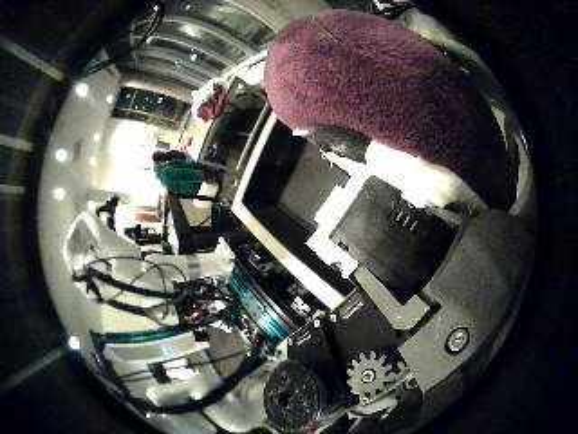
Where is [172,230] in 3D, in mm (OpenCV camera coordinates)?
(-666, 97, 642)

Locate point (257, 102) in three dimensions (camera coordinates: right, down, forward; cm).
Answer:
(-46.4, -175.8, 173.2)

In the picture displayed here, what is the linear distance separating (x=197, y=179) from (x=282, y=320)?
2205 mm

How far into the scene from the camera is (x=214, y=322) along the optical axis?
0.56m

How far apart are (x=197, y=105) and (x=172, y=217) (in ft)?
4.05

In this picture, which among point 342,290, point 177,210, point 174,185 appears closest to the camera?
point 342,290

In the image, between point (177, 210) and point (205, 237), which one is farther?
point (177, 210)

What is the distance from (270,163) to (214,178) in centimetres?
220.1

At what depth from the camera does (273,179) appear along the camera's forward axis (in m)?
0.40

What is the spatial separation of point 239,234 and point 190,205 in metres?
2.48

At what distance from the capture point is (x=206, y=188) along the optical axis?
1943mm

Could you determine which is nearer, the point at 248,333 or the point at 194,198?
the point at 248,333

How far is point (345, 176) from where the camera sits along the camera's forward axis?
324 mm

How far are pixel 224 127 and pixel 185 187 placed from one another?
4.738 ft

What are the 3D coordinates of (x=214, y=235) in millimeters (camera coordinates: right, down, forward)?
(-422, 128, 726)

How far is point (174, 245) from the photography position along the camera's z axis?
0.60 metres

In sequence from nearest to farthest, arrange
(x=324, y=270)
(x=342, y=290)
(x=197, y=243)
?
(x=342, y=290) < (x=324, y=270) < (x=197, y=243)

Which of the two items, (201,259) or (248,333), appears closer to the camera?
(201,259)

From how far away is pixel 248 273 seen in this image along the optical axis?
1.516 ft

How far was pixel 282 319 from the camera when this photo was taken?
0.36m

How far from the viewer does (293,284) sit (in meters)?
0.77

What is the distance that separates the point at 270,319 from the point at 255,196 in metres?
0.41

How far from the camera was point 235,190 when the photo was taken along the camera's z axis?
1.82m
